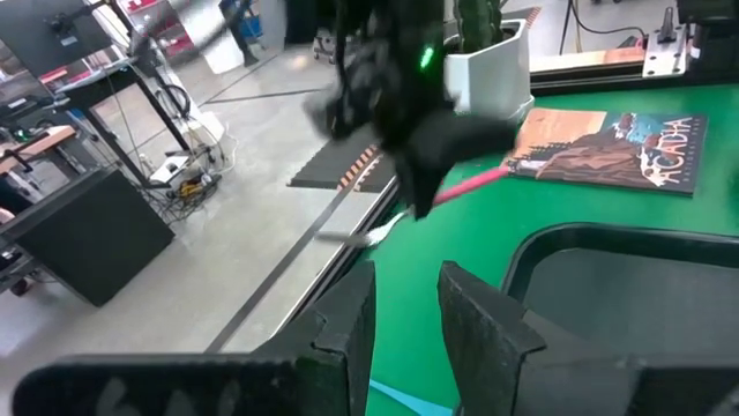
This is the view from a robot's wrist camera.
[request] To get the black tray seen at 635,287 out of the picture by the shortest sideways route, do I slide it right or left?
[reply] right
[request] If the camera had to face the black tray seen at 635,287 squarely, which way would it rotate, right or left?
[reply] right
